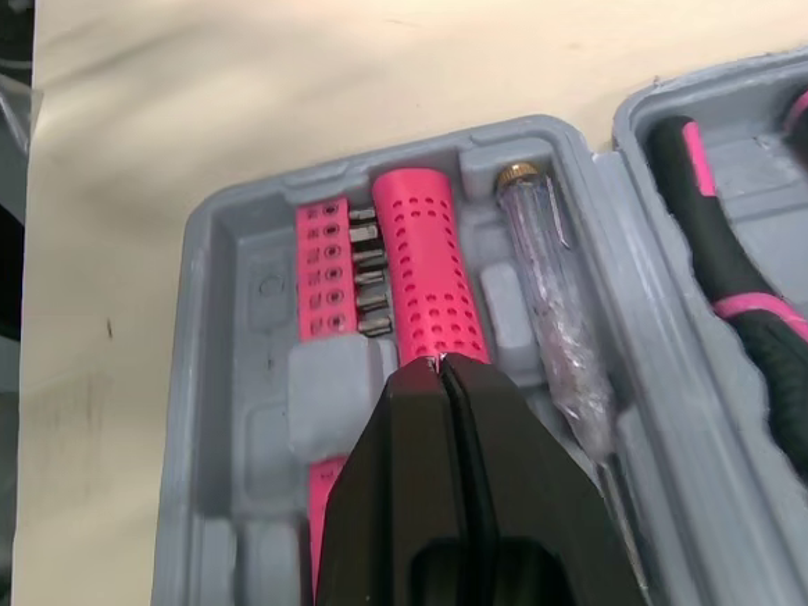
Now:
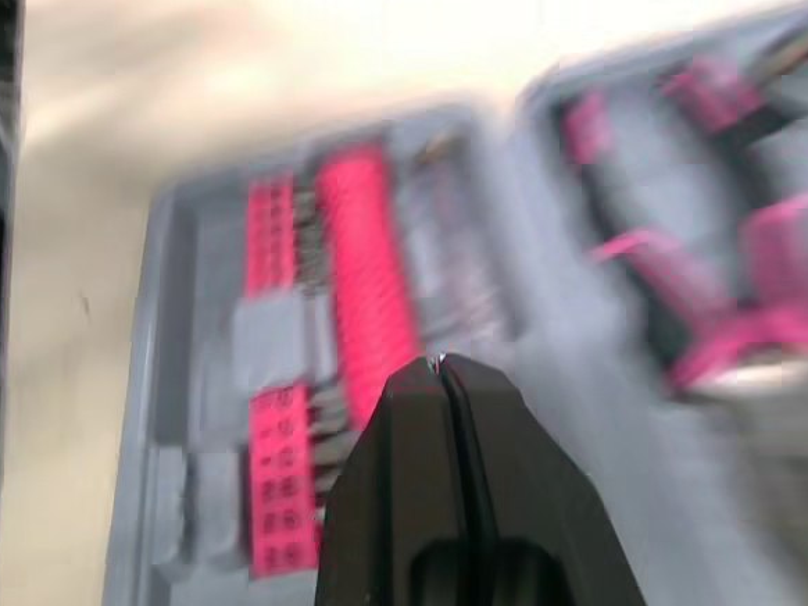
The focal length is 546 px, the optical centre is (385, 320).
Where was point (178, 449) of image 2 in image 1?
[226, 523]
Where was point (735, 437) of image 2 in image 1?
out of view
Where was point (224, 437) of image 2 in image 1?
[273, 499]
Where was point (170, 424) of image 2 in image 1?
[213, 486]
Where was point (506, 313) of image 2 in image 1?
[604, 376]
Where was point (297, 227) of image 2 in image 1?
[358, 256]
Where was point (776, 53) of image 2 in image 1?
out of view
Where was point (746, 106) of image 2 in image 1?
out of view
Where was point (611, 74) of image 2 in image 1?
[719, 95]
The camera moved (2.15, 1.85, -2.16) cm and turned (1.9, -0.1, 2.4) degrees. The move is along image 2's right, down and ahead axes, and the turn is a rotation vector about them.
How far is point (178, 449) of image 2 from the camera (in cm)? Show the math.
Same point in image 1: (226, 523)
Lens distortion: small
Corrected for the turn = (226, 523) rotated by (-1.9, 0.1, -2.4) degrees = (234, 550)
Shift in y = 550 - 449 = 101 px
Pixels from centre = 550 - 320 = 230 px
Depth = (focal length * move down - pixels from centre * move ahead) / shift = (546 * 1.85 - 230 * (-2.16)) / 101 = (1010.1 - (-496.8)) / 101 = 1506.9 / 101 = 14.9 cm
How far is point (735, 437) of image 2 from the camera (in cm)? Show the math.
Same point in image 1: out of view, so can't triangulate
Depth ~ 13.0 cm
